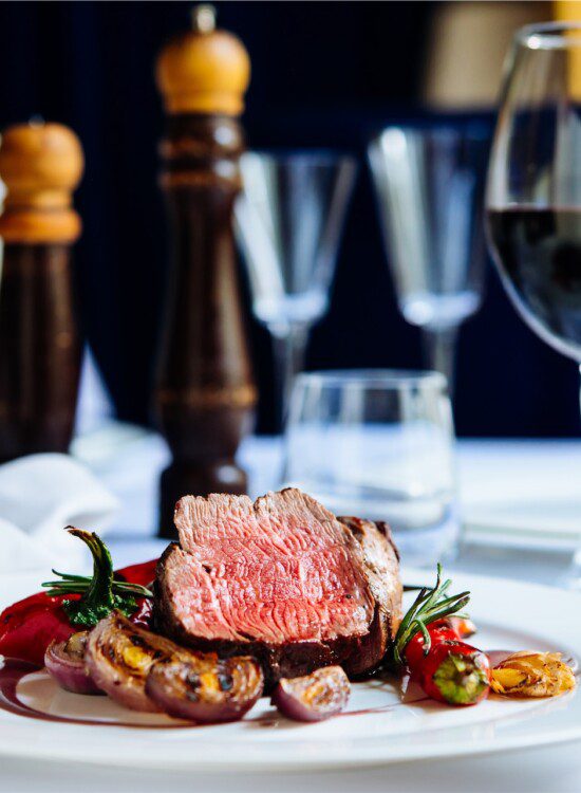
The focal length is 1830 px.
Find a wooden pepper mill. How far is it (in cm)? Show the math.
Pixel: (203, 268)
Edge pixels: (173, 534), (203, 5)
Size in pixels = sqrt((203 - 173)^2 + (534 - 5)^2) = 530 px
Real size ≈ 27.2 cm
Distance from the camera = focal length * real size / size in pixels = 1830 * 27.2 / 530 = 93.9 cm
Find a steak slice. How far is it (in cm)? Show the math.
Pixel: (280, 584)
Edge pixels: (160, 560), (398, 605)
Size in pixels = sqrt((398 - 160)^2 + (605 - 560)^2) = 242 px
Real size ≈ 9.2 cm
Distance from the camera = focal length * real size / size in pixels = 1830 * 9.2 / 242 = 69.6 cm
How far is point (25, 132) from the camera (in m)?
0.933
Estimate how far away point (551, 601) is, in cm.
75.0
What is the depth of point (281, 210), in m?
1.092
